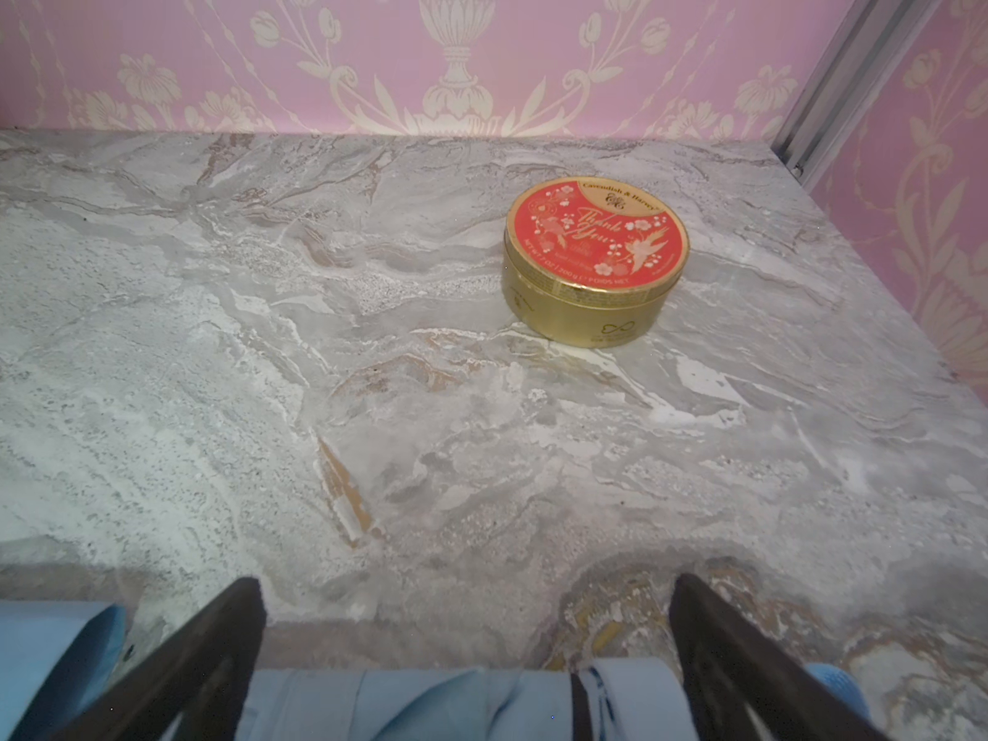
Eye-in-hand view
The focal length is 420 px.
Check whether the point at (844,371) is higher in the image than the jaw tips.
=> yes
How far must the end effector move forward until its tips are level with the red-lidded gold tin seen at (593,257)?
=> approx. 15.2 centimetres
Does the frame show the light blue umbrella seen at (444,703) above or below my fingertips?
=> below
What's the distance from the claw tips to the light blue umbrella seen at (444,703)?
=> approx. 3.1 centimetres
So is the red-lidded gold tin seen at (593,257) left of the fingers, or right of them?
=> right
